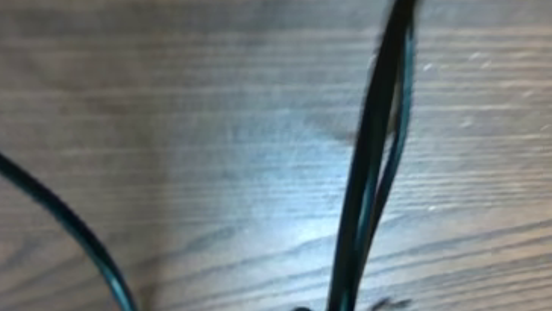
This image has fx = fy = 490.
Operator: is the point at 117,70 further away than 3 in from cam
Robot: Yes.
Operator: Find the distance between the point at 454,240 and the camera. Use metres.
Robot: ~0.211 m.
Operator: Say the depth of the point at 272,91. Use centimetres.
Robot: ~17.4 cm.
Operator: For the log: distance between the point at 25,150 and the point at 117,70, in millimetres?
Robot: ~49 mm.
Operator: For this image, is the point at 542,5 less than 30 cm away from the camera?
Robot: Yes.
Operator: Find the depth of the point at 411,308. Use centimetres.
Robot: ~23.5 cm.
